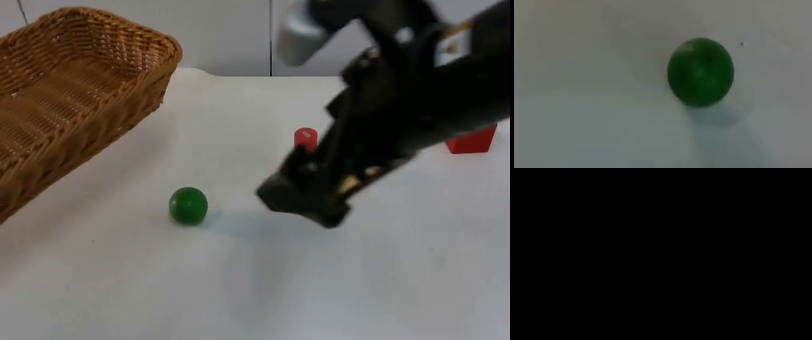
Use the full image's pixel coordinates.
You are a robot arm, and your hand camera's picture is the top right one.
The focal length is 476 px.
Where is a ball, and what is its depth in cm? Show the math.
Pixel: (700, 71)
Edge pixels: (676, 96), (725, 47)
Span in pixels = √((725 - 676)² + (96 - 47)²) = 69 px
Actual span ≈ 4.5 cm
Distance from the camera = focal length · actual span / span in pixels = 476 · 4.5 / 69 = 31.0 cm
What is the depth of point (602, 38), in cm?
35.1
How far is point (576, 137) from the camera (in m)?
0.316
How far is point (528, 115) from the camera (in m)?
0.318
